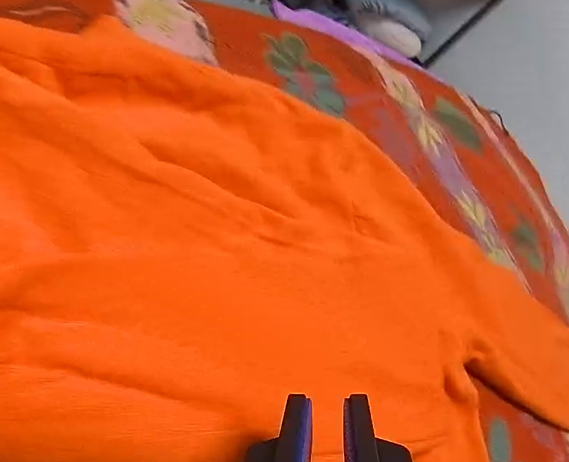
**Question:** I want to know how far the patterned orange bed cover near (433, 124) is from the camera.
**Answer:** I'd say 41.8 cm.

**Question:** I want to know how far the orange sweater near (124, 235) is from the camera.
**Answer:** I'd say 16.2 cm.

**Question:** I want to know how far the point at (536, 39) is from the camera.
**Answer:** I'd say 97.8 cm.

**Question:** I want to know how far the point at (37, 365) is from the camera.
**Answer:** I'd say 11.3 cm.

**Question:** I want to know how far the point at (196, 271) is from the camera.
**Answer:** I'd say 16.9 cm.

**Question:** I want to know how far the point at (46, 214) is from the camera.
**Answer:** I'd say 14.8 cm.

